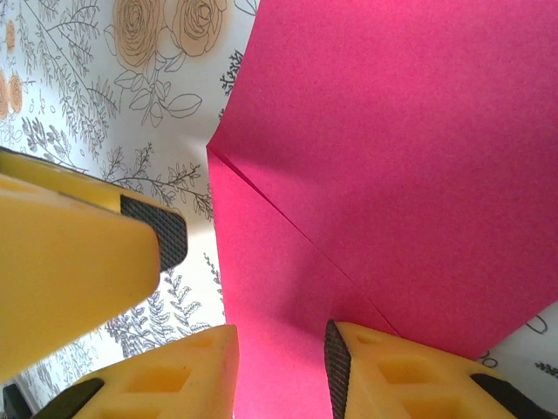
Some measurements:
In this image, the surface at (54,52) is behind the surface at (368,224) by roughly eleven centimetres.
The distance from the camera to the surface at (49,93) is twenty-one centimetres.
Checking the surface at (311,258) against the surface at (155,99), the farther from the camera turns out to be the surface at (155,99).
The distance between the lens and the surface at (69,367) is twenty-four centimetres.
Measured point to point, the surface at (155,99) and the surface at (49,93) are twelve centimetres apart.
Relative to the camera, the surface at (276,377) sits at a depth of eleven centimetres.
